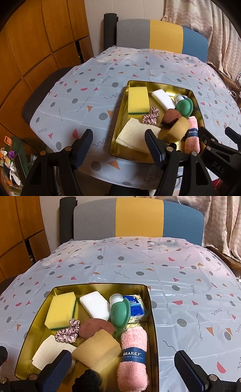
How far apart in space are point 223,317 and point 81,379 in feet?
1.50

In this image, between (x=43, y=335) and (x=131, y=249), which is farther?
(x=131, y=249)

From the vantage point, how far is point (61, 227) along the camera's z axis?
3.337 feet

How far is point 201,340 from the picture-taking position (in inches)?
9.93

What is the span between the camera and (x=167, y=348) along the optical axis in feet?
0.80

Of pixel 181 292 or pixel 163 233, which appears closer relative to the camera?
pixel 181 292

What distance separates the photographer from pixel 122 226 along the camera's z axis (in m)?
0.91

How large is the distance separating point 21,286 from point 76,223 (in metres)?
0.75

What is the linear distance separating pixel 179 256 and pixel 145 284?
0.35 meters

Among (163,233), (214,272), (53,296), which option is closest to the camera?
(53,296)

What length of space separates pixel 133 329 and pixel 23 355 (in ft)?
0.83

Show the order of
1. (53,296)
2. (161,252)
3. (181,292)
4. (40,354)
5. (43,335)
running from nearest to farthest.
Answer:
(40,354) < (43,335) < (53,296) < (181,292) < (161,252)

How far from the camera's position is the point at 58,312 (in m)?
0.29

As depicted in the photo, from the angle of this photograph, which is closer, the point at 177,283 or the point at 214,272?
the point at 177,283

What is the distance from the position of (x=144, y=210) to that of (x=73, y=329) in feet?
3.25

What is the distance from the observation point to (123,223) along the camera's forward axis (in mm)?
895

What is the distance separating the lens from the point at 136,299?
1.044 ft

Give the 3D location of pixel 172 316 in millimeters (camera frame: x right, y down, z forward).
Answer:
(142, 57, 316)

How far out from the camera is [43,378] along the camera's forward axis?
55 mm

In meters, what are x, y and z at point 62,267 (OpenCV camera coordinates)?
(-0.281, -0.137, 0.548)

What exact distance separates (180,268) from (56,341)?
1.892 ft

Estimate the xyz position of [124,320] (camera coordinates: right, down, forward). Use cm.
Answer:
(0.8, 5.3, 23.9)

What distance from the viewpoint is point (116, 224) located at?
0.91 metres
